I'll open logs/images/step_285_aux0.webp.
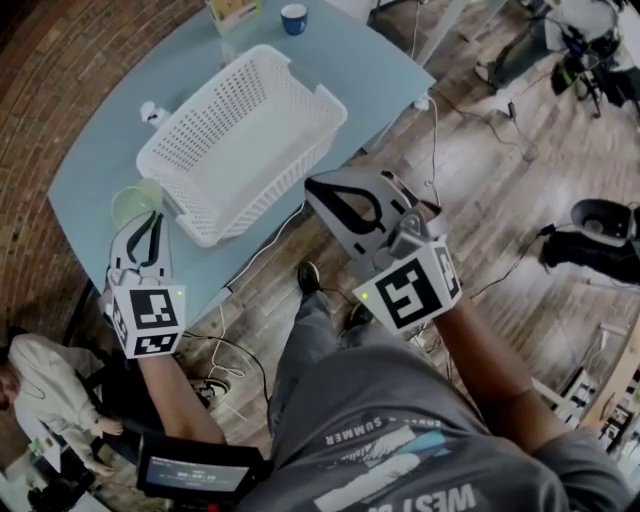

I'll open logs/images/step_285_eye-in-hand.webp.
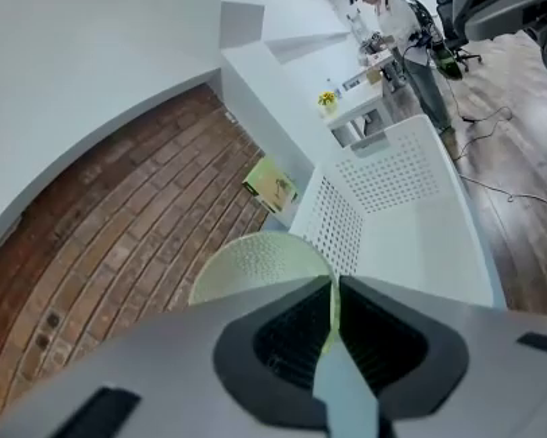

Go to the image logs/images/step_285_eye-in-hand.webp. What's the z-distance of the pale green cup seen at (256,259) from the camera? 13.4 cm
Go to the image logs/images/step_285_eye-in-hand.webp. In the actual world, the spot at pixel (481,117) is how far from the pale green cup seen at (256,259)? 223.1 cm
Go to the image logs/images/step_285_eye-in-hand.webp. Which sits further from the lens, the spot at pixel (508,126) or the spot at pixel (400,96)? The spot at pixel (400,96)
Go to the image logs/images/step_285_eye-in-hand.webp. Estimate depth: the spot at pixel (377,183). 41.0 cm
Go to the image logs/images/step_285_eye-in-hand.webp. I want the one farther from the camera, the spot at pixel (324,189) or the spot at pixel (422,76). The spot at pixel (422,76)
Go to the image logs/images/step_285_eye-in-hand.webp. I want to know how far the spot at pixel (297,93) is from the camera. 109.4 cm
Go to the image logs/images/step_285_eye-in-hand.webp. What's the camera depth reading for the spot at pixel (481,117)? 104.9 cm
